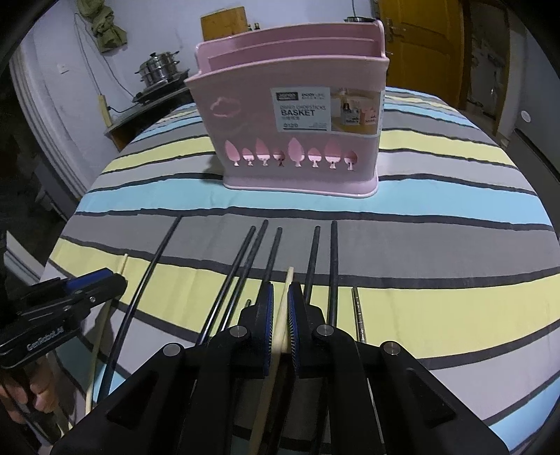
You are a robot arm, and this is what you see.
Query: which is deeper the spot at (171, 95) or the spot at (341, 302)
Result: spot at (171, 95)
Query: What's the range from the camera to the spot at (359, 160), in mm?
Result: 145
Query: From the spot at (314, 68), how far is the spot at (314, 393), in mm?
Result: 181
Query: Report the depth value at the spot at (359, 214). Use mm.
Result: 152
Query: Estimate the camera's range to the spot at (314, 68). Use mm.
Result: 97
Query: For this image, determine the depth of the spot at (265, 61). Use mm.
Result: 101
Query: Estimate the camera's range to the spot at (314, 393). Use mm.
Result: 90
Query: Distance, the spot at (171, 95) to the spot at (341, 302), in mm?
Result: 1267
